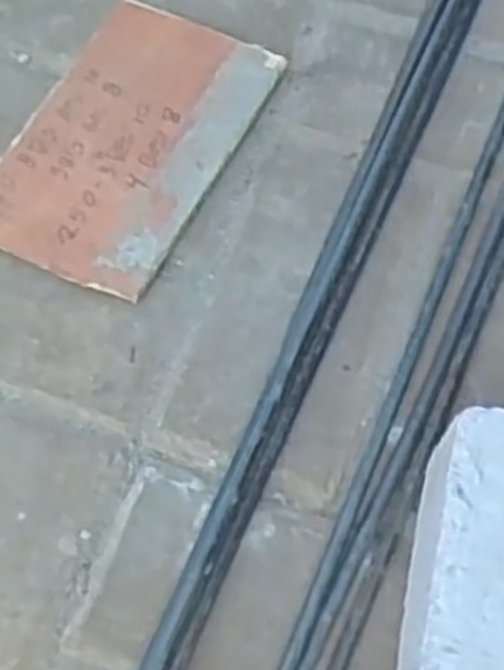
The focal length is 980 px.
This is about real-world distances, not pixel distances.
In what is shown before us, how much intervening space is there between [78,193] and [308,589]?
0.26m

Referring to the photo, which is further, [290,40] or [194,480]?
[290,40]

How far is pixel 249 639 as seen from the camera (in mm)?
471

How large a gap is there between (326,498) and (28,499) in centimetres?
15.3

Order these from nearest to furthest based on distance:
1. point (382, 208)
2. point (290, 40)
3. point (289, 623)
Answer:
point (289, 623) < point (382, 208) < point (290, 40)

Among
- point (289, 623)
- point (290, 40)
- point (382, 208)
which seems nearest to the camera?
point (289, 623)

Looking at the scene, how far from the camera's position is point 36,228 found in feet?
1.80

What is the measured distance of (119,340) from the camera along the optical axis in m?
0.53

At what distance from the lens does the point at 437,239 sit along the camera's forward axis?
0.57 metres

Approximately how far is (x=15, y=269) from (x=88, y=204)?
0.06 meters

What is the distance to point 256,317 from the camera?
0.55 meters

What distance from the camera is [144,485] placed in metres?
0.50

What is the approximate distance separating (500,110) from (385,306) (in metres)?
0.16

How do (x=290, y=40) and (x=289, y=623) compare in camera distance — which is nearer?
(x=289, y=623)

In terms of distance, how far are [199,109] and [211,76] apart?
25 mm

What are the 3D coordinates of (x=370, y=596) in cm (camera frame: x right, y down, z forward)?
(5.6, 12.5, 47.3)

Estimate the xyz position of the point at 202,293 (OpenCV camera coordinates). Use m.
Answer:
(-0.028, -0.024, 0.550)

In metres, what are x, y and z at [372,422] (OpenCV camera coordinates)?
(0.063, 0.046, 0.519)

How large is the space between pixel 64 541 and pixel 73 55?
321 mm

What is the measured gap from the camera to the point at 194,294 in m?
0.55

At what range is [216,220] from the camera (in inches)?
22.37

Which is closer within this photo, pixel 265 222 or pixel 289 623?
pixel 289 623

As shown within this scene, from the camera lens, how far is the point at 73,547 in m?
0.49
